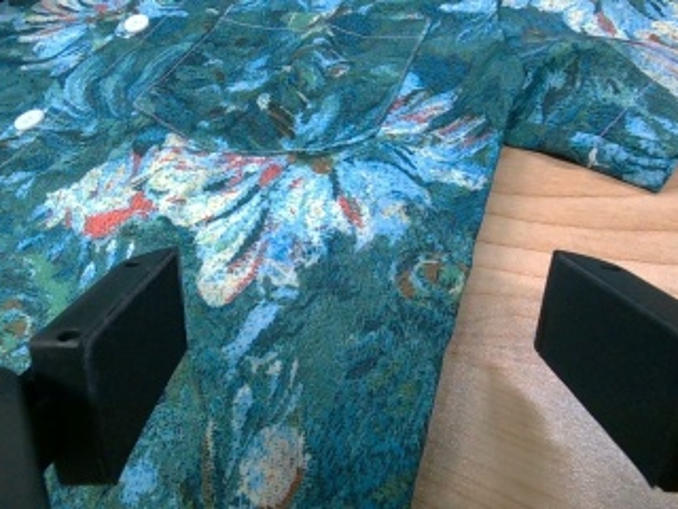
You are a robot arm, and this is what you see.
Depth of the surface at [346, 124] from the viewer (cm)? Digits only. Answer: 16.6
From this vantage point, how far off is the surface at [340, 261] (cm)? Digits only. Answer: 12.6
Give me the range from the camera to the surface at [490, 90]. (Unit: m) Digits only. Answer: 0.161
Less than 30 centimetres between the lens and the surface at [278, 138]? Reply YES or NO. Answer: YES
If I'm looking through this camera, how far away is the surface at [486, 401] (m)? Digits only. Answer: 0.110
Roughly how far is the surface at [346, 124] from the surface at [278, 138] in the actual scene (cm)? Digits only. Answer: 2.5
